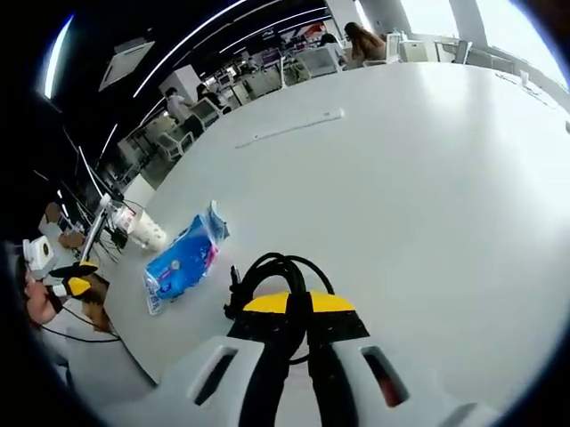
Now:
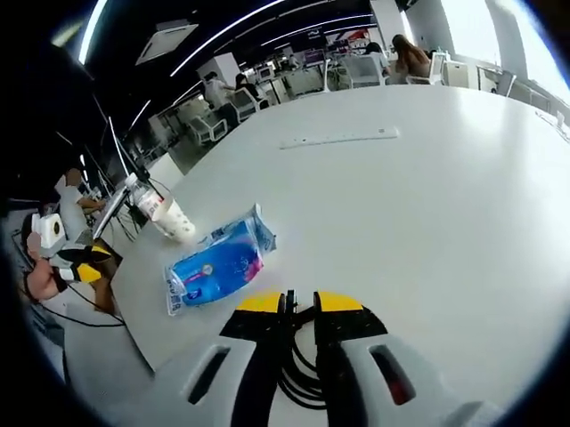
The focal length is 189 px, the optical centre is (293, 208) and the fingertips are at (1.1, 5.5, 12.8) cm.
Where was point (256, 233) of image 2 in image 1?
[210, 224]
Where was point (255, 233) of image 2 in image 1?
[209, 224]
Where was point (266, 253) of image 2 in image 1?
[221, 241]
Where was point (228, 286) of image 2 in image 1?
[193, 275]
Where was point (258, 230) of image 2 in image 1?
[213, 222]
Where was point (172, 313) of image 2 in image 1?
[153, 312]
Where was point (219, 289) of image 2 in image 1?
[186, 280]
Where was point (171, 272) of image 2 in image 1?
[145, 272]
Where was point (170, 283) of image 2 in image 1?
[147, 285]
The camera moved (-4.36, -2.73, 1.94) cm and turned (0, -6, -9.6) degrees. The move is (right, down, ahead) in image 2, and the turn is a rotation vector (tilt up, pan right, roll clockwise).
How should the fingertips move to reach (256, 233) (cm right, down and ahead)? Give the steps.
Same point in image 1: (210, 224)
Lens distortion: too large to triangulate
Depth by eye ≈ 25.6 cm
Right of the camera = (x - centre x) · depth / focal length = (256 - 293) · 25.6 / 189 = -5.0 cm
Down from the camera = (y - centre y) · depth / focal length = (233 - 208) · 25.6 / 189 = 3.4 cm
Offset = (right, down, depth) - fingertips = (-5.0, 3.4, 25.6) - (1.1, 5.5, 12.8) = (-6.1, -2.1, 12.8) cm
Between the fingers? no
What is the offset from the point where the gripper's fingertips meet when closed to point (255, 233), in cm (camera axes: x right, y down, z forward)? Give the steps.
Same point in image 1: (209, 224)
Lens distortion: too large to triangulate
Depth by eye ≈ 24.6 cm
Right of the camera ≈ -5.0 cm
Down from the camera ≈ 3.4 cm
Offset = (right, down, depth) - fingertips = (-5.0, 3.4, 24.6) - (1.1, 5.5, 12.8) = (-6.1, -2.1, 11.8) cm
Between the fingers? no
